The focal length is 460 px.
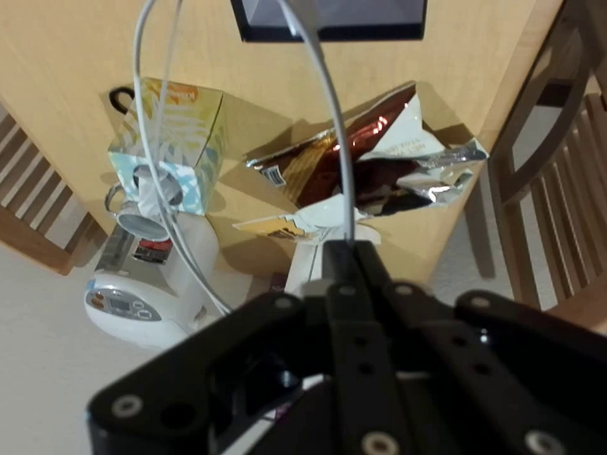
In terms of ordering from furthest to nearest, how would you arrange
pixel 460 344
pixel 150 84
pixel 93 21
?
pixel 150 84, pixel 93 21, pixel 460 344

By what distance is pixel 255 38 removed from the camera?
1.318ft

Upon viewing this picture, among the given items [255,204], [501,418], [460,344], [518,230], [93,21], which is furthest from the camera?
[518,230]

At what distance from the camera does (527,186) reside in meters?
0.974

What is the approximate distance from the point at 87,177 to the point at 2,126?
0.254 meters

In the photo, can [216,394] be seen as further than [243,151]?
No

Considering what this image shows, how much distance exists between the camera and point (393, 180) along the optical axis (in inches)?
25.99

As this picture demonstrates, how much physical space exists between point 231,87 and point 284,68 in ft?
0.270

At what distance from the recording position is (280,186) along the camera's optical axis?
68.4cm

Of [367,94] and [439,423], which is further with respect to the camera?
[367,94]

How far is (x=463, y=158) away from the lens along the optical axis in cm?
55.9

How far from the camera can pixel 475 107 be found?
0.557 m

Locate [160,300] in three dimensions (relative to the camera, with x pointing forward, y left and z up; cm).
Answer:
(77.0, 24.3, -12.4)

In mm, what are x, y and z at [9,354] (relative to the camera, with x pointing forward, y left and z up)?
(1038, 689, -297)

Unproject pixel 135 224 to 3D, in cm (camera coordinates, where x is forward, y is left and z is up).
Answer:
(76.8, 28.5, 0.5)

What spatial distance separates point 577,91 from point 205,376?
0.881 metres

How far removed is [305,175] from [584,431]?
57.8cm

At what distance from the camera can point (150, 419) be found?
81 millimetres

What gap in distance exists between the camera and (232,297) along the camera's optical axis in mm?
1128

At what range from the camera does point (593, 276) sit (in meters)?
0.769

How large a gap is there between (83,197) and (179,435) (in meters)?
0.959

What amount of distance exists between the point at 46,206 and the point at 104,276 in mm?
444

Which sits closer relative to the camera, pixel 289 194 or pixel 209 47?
pixel 209 47
